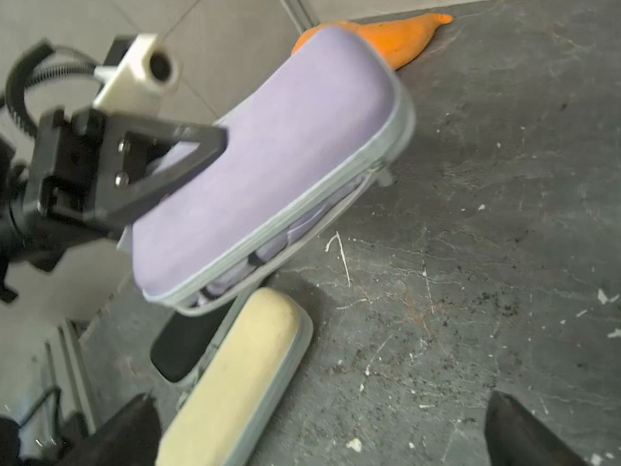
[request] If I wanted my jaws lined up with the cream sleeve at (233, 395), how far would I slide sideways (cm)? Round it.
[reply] left by 8
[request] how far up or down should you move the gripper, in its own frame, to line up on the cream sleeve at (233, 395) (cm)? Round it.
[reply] down by 19
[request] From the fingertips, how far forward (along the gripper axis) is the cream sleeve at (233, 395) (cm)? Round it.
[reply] 15
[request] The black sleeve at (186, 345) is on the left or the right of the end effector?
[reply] left
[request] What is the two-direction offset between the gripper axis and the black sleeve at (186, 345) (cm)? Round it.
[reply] left by 15 and down by 20
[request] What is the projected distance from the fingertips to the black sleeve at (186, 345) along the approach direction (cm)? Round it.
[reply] 21
